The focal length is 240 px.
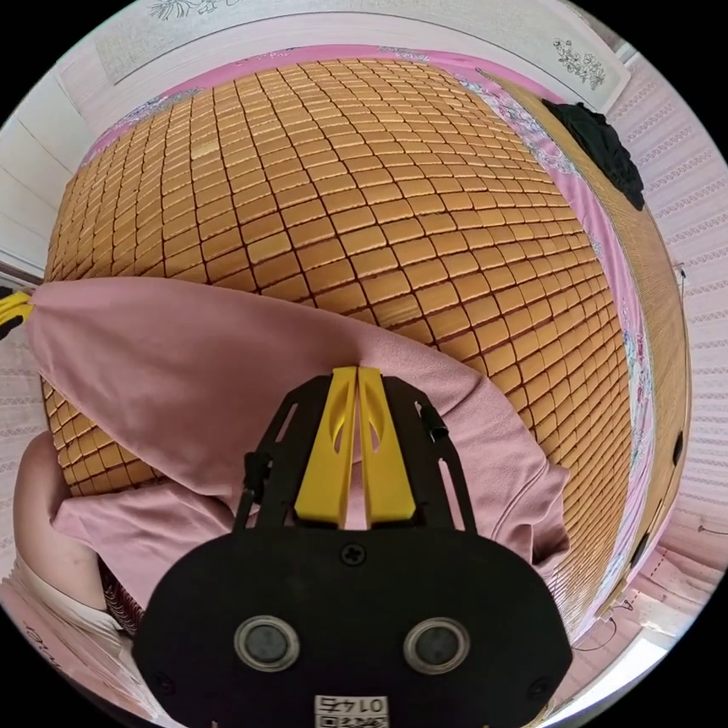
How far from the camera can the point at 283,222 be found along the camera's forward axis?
174mm

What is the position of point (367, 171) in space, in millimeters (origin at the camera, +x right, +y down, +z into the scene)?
(5, -187, 187)

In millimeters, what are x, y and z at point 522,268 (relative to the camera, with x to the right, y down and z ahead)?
(165, -99, 204)

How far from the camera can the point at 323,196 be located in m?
0.179

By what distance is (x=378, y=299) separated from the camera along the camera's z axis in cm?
17.9

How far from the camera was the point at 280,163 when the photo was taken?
0.579 ft

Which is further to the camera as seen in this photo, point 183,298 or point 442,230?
point 442,230

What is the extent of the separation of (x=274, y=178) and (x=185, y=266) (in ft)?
0.381

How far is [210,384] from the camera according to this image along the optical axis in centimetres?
15.0

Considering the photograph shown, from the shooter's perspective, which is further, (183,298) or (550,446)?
(550,446)

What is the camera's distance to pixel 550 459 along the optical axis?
20.1cm

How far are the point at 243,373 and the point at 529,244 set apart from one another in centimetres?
31.1

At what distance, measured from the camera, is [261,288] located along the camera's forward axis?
0.168 metres

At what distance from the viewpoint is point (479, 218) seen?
0.201 metres

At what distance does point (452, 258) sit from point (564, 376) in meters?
0.179

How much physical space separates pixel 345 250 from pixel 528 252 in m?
0.200

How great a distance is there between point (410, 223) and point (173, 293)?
0.204 metres

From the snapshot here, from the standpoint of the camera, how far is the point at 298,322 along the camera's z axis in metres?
0.149

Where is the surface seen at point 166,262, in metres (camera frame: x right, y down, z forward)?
(-0.175, -0.092, 0.155)

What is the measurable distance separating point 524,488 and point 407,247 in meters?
0.255
